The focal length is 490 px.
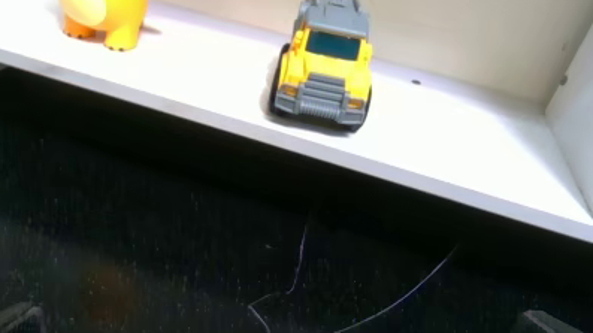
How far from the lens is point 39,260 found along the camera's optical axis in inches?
11.46

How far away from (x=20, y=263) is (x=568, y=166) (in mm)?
373

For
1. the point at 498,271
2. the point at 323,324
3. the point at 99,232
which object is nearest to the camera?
the point at 323,324

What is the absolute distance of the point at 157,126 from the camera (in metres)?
0.465

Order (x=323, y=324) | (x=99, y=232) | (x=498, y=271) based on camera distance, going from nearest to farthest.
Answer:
1. (x=323, y=324)
2. (x=99, y=232)
3. (x=498, y=271)

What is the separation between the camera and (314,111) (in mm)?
299

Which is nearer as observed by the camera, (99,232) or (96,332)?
(96,332)

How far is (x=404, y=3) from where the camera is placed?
44.5cm

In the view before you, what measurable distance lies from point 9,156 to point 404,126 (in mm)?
313

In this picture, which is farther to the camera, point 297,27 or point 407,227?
point 407,227

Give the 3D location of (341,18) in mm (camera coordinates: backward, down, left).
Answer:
(-305, -90, -27)

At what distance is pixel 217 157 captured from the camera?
440mm

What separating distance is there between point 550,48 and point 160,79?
32.7 centimetres

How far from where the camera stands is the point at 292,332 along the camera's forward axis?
0.289 metres

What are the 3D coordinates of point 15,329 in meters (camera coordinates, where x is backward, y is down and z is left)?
(-0.082, 0.030, 0.051)

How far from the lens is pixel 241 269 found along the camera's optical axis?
0.325 meters

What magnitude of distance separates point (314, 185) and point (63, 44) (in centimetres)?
23.5

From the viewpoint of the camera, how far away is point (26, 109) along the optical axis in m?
0.442

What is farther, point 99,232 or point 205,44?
point 205,44

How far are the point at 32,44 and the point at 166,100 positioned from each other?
0.125 meters

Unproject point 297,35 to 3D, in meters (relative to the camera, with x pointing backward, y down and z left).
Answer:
(-0.311, -0.082, 0.000)

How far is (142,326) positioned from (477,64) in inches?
14.25

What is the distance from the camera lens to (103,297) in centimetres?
27.9
